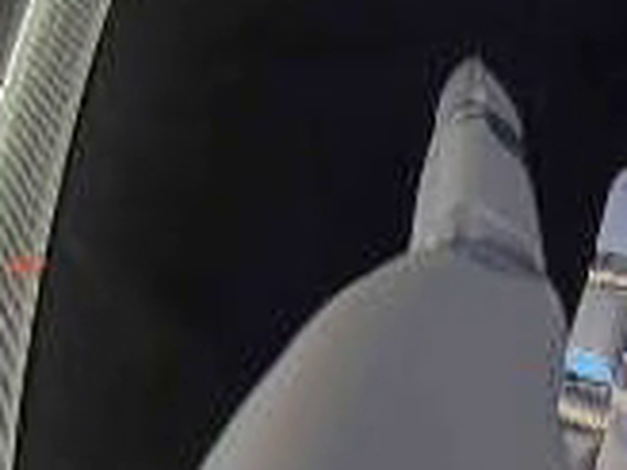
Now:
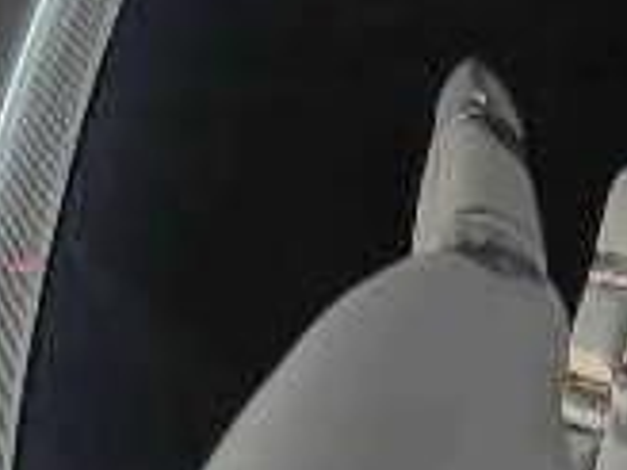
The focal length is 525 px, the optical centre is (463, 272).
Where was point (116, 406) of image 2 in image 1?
[118, 398]
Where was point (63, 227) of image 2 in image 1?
[59, 223]
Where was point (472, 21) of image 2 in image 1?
[467, 14]
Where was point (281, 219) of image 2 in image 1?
[280, 206]
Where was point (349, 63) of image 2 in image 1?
[345, 51]
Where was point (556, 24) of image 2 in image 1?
[547, 10]
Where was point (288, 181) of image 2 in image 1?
[287, 169]
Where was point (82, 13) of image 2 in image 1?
[73, 11]
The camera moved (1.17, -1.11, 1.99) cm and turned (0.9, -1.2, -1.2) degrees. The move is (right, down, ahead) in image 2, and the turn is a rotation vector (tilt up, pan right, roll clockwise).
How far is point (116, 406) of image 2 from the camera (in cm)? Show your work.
Same point in image 1: (118, 398)
Lens distortion: too large to triangulate
Depth ≈ 79.7 cm
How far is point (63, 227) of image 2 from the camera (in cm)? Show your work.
Same point in image 1: (59, 223)
Lens distortion: too large to triangulate
Depth ≈ 105.6 cm
